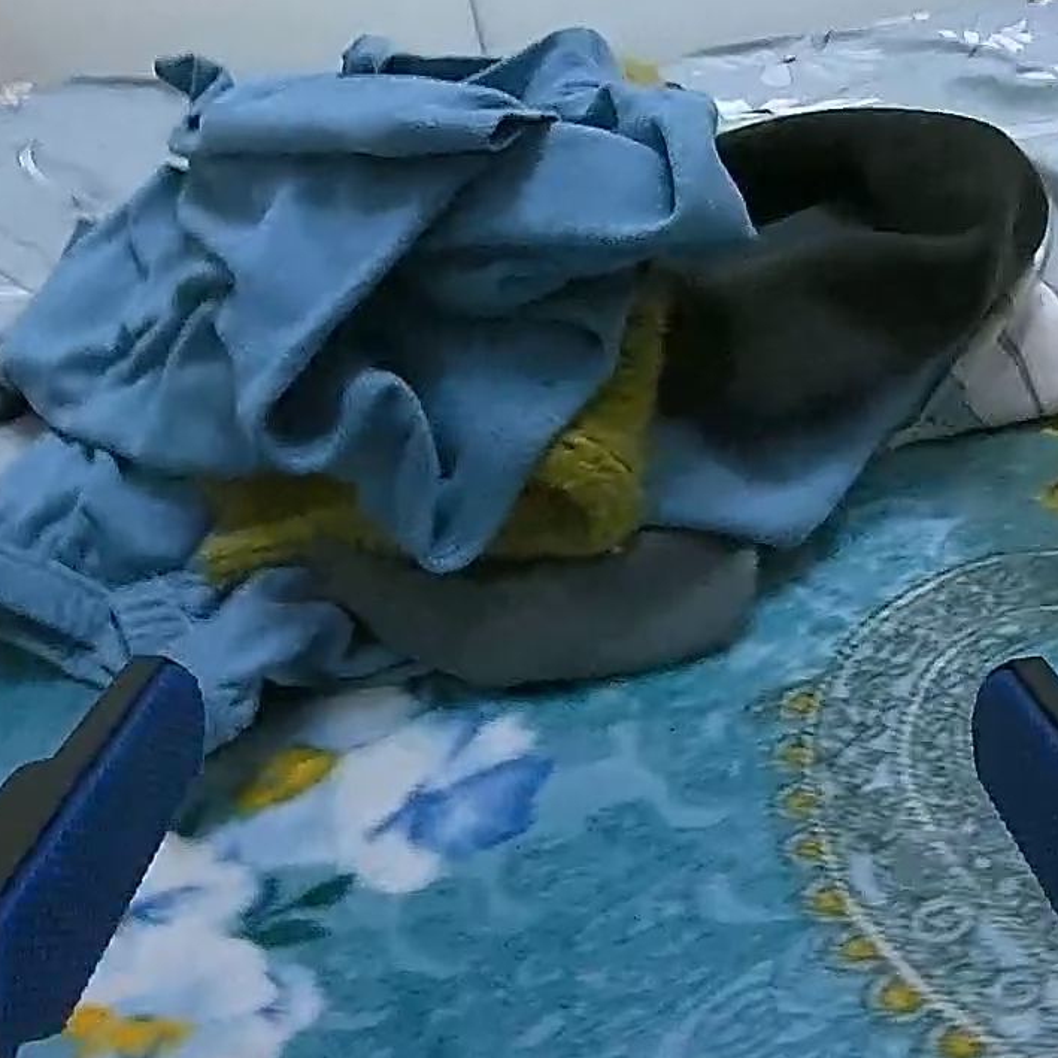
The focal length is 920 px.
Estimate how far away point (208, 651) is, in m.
0.246
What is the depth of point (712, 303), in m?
0.254
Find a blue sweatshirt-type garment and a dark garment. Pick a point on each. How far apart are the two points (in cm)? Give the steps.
Blue sweatshirt-type garment: at (342, 287), depth: about 21.7 cm
Dark garment: at (673, 597), depth: about 22.8 cm
Difference across the image: about 11.2 cm
Depth difference = 22.8 - 21.7 = 1.1 cm
Total distance = sqrt(difference across the image^2 + depth difference^2) = sqrt(11.2^2 + 1.1^2) = 11.3 cm
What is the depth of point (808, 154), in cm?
28.7
